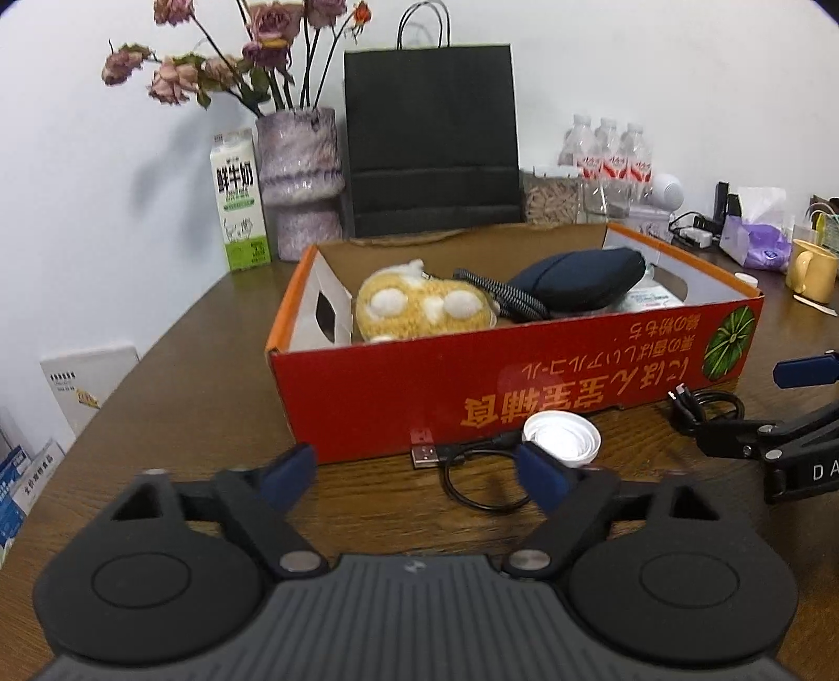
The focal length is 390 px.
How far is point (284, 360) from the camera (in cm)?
16.5
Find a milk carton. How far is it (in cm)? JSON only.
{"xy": [237, 197], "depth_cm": 54.3}
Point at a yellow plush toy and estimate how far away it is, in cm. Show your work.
Pixel: (400, 304)
Edges: (356, 306), (480, 290)
Apparent span = √((480 - 356)² + (306 - 290)²) = 125 px
Real span ≈ 9.0 cm
Depth = focal length · real span / apparent span = 390 · 9.0 / 125 = 28.1 cm
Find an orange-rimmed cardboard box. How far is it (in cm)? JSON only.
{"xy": [354, 398], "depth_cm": 18.1}
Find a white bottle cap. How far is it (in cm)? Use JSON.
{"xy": [566, 436], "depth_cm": 19.0}
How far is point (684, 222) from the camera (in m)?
0.68
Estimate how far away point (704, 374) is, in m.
0.22
